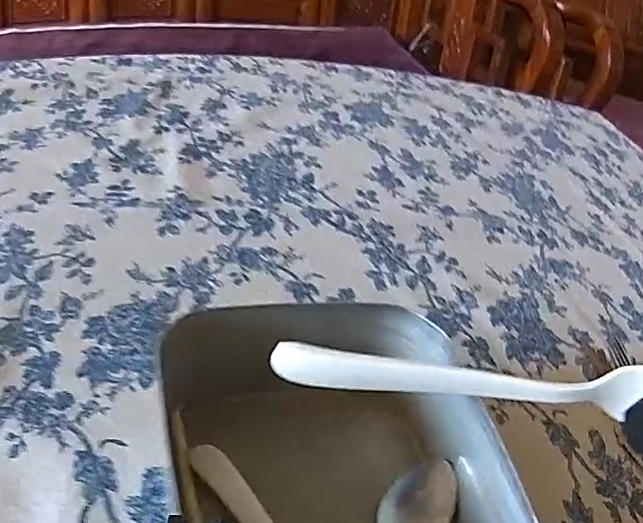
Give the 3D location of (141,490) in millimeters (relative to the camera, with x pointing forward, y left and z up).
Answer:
(227, 71, -91)

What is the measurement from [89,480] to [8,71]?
51.9cm

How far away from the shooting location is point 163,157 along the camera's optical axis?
17.87 inches

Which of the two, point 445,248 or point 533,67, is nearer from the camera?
point 445,248

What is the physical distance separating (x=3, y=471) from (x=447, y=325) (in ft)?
0.82

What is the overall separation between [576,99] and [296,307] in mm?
896

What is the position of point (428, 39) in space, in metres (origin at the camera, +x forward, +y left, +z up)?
(1.212, -0.232, 0.462)

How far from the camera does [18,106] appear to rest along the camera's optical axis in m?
0.50

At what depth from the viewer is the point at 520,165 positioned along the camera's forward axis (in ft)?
1.91

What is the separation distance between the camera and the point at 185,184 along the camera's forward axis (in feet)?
1.39

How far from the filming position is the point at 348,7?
4.270ft

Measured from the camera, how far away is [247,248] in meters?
0.38

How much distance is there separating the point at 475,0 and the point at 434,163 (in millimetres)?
665

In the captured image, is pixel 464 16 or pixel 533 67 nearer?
pixel 533 67

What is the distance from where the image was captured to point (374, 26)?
1334 millimetres

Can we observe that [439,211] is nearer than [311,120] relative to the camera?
Yes

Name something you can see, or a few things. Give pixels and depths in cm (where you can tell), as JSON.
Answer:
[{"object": "white plastic spoon", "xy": [445, 383]}, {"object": "metal spoon", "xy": [415, 503], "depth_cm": 23.0}, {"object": "grey metal tray", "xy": [525, 493]}]

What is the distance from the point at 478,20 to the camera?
1.04 metres
